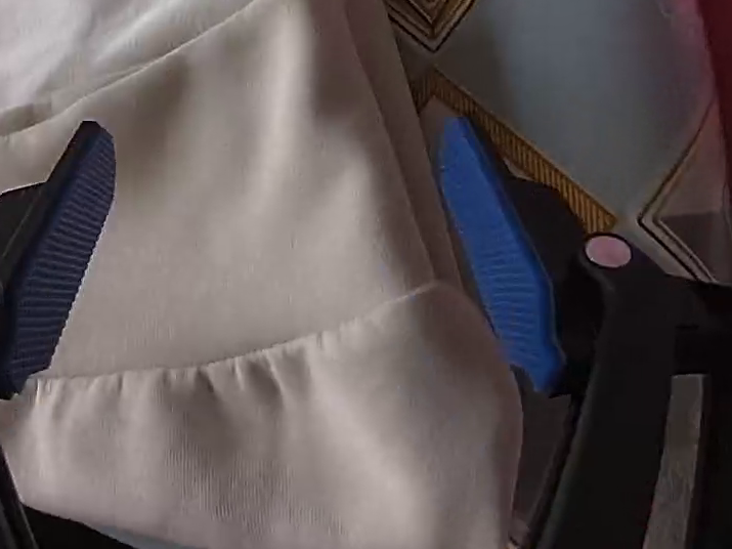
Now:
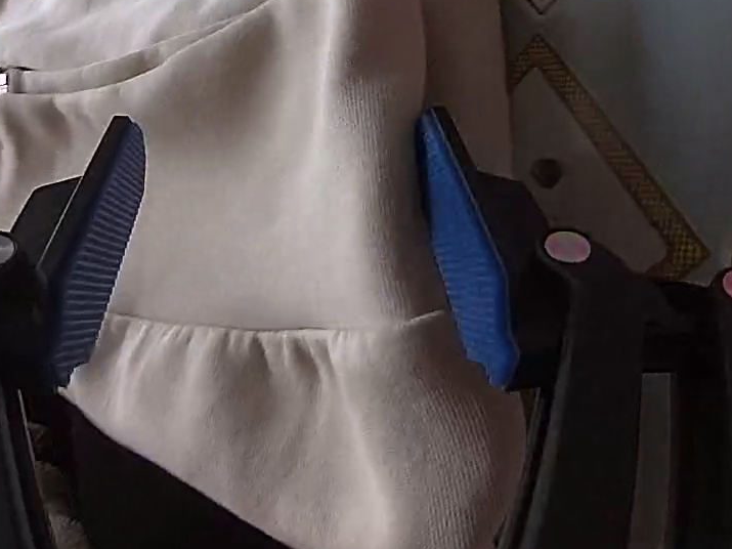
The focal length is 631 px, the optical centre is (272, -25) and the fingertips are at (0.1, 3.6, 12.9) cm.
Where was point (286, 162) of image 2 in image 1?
[223, 198]
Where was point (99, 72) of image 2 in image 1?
out of view
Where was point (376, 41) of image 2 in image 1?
[338, 69]
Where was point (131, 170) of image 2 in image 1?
[99, 176]
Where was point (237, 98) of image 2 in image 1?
[151, 144]
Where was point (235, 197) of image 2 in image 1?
[161, 239]
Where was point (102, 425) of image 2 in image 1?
[30, 493]
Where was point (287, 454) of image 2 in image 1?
[266, 474]
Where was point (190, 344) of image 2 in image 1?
[124, 391]
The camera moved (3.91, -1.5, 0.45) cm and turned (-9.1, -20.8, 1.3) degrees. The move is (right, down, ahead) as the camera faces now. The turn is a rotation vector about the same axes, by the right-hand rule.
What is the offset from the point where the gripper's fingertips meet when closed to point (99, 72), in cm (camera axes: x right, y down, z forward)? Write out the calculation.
Match in image 1: out of view, so can't triangulate
Depth by eye ≈ 22.2 cm
Right of the camera ≈ -6.3 cm
Down from the camera ≈ 3.5 cm
Offset = (right, down, depth) − fingertips = (-6.3, 3.5, 22.2) − (0.1, 3.6, 12.9) = (-6.4, -0.1, 9.3) cm
Is that point where the fingertips would close? no
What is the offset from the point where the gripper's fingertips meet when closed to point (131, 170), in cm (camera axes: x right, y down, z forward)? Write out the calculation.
Match in image 1: (99, 176)
Lens distortion: noticeable, but triangulation still works here
Without the rotation = (99, 176) rotated by (9.1, 20.8, -1.3) degrees = (338, 66)
Shift in x = 338 − 131 = 207 px
Pixels from centre = 338 − 272 = 66 px
Depth = (focal length × move right − pixels from centre × move ahead) ÷ shift = (631 × 3.91 − 66 × 0.45) ÷ 207 = (2467.21 − 29.7) ÷ 207 = 2437.51 ÷ 207 = 11.8 cm
Right of the camera ≈ -2.8 cm
Down from the camera ≈ 3.8 cm
Offset = (right, down, depth) − fingertips = (-2.8, 3.8, 11.8) − (0.1, 3.6, 12.9) = (-2.9, 0.2, -1.1) cm
Is that point where the fingertips would close? maybe
